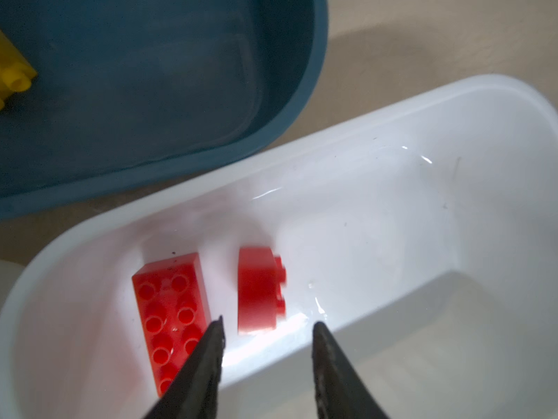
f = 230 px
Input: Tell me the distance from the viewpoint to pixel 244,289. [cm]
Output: About 12.0 cm.
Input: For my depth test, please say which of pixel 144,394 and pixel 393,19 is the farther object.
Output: Pixel 393,19.
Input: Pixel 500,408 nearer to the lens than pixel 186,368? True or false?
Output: False.
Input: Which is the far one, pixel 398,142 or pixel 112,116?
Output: Pixel 398,142.
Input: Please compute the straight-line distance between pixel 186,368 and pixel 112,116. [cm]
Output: About 12.7 cm.
